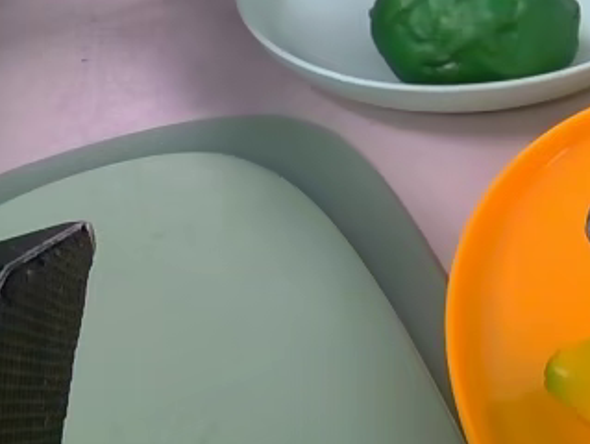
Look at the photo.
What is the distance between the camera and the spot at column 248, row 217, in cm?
24.0
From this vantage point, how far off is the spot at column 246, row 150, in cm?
26.6
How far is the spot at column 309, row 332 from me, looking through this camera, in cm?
20.6
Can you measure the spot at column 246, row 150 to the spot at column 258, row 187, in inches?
0.9
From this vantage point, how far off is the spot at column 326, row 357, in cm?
20.0
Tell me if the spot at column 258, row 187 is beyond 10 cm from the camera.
yes
